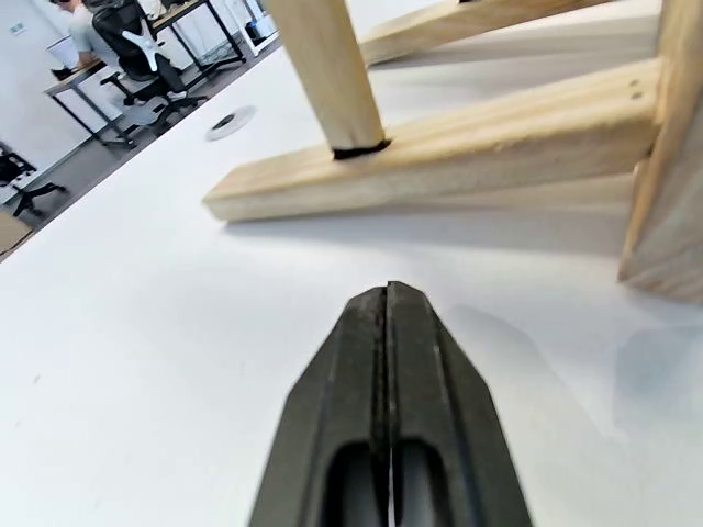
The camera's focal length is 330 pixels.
Between the leg seen at column 439, row 147 and pixel column 664, row 469, what's the distance? Measure in metres. Answer in JSON.
Answer: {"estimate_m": 0.108}
Please tell me the depth of the leg seen at column 439, row 147 as seen from the camera. Measure in metres. Answer in JSON.
Answer: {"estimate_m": 0.113}
Which object has the greater depth, pixel column 616, row 467 or pixel column 234, row 220? Answer in JSON.
Answer: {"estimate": "pixel column 234, row 220"}
Which sits closer to the camera, pixel column 472, row 296 or pixel column 417, row 44, in this frame? Answer in JSON.
Answer: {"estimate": "pixel column 472, row 296"}
